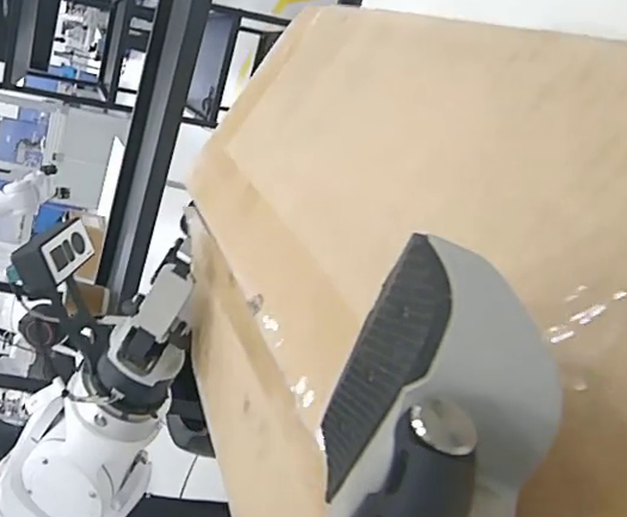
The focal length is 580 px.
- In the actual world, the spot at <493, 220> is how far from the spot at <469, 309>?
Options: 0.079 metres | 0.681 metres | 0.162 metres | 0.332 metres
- 0.079 metres
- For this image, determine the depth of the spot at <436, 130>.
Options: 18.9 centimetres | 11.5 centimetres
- 18.9 centimetres
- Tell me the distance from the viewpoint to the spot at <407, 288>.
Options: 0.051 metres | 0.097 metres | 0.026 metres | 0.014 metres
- 0.097 metres
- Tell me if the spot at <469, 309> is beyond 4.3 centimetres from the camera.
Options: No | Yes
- Yes
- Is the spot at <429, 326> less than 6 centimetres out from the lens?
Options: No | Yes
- No
